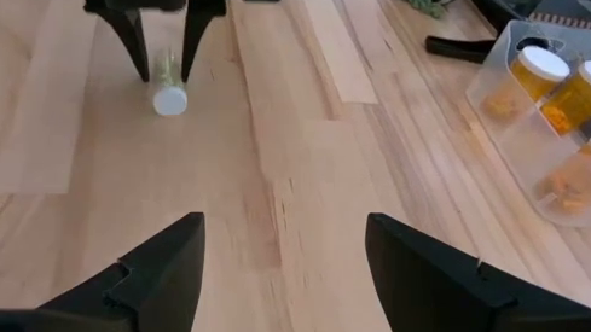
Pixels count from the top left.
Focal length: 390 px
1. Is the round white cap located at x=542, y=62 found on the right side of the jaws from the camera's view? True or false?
true
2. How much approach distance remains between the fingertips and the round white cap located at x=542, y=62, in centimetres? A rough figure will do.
About 28 cm, forward only.
